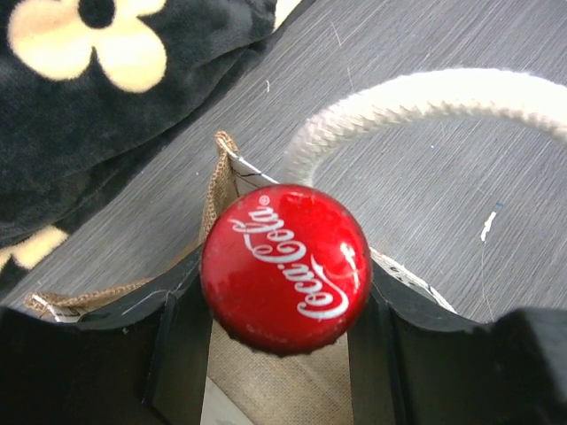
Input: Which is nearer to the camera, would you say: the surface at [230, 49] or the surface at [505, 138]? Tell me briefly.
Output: The surface at [230, 49], it seems.
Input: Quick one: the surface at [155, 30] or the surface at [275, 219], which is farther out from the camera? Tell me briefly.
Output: The surface at [155, 30] is further away.
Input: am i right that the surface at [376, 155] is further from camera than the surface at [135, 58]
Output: yes
